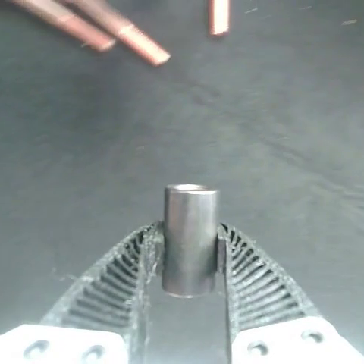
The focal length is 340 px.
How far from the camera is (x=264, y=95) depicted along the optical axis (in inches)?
10.88

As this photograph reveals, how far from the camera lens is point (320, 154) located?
28.5 centimetres

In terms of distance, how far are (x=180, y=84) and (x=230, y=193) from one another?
9.0cm

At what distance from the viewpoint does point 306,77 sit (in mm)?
290

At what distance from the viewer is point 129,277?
10.2 centimetres

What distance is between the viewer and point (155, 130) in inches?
9.77

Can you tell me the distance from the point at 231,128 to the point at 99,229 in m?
0.12

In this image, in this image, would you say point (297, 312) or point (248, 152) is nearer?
point (297, 312)

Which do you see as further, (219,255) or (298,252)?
(298,252)

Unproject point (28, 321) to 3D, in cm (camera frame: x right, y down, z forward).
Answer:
(-9.1, 8.2, 21.2)

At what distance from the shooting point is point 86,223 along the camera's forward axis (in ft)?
0.75

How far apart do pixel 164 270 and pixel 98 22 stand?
196mm

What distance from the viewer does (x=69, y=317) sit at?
8.8 cm

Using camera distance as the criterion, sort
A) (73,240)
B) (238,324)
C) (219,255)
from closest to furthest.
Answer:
1. (238,324)
2. (219,255)
3. (73,240)

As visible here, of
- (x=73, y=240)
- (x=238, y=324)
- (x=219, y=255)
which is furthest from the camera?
(x=73, y=240)

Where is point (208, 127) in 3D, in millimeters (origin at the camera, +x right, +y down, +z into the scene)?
(20, -41, 260)

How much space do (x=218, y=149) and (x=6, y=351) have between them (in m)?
0.20

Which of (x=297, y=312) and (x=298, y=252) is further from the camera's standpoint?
(x=298, y=252)

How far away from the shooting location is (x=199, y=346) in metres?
0.24

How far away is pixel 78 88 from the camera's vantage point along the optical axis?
23.7 centimetres

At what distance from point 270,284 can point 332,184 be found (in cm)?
21.5

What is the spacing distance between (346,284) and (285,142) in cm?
12.6

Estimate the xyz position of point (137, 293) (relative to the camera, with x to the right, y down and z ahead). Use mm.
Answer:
(-12, 31, 97)
